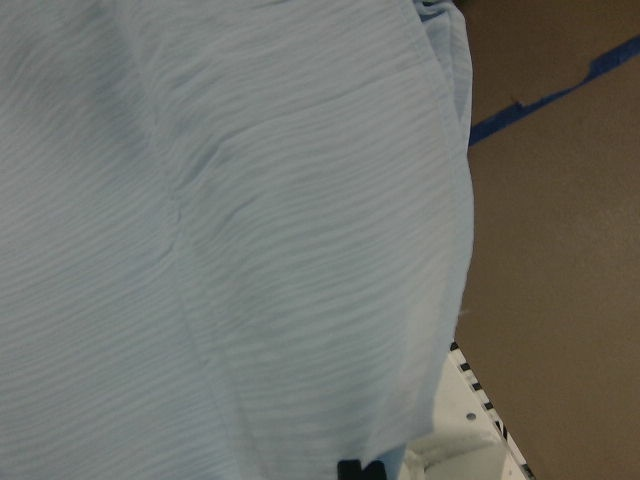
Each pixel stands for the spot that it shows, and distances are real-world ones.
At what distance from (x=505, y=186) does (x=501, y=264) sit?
52mm

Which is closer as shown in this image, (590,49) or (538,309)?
(590,49)

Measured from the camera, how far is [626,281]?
0.957ft

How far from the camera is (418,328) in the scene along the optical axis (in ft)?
0.662

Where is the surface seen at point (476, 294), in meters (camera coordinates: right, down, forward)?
(0.103, 0.037, 0.306)

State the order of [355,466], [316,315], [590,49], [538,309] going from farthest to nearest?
1. [538,309]
2. [590,49]
3. [316,315]
4. [355,466]

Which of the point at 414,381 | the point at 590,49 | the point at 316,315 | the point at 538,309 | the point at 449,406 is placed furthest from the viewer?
the point at 449,406

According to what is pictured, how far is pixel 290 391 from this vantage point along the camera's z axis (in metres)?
0.195

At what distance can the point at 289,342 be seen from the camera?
0.680ft

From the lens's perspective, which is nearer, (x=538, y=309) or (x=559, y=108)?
(x=559, y=108)

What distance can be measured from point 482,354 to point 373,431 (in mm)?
174

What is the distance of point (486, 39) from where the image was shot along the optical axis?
0.254 m

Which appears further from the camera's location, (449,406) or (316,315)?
(449,406)

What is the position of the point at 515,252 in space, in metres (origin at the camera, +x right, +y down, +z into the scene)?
(0.123, 0.009, 0.294)

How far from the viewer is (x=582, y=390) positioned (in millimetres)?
322

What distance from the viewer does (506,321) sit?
12.22 inches

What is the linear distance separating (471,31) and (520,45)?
0.028 metres

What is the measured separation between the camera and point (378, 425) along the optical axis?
17.5 cm

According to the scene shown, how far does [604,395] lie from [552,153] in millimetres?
178

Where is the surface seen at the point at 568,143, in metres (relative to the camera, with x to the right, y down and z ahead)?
(0.143, -0.055, 0.268)

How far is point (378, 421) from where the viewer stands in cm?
17.5

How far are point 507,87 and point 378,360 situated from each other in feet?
0.570

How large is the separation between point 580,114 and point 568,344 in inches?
5.97
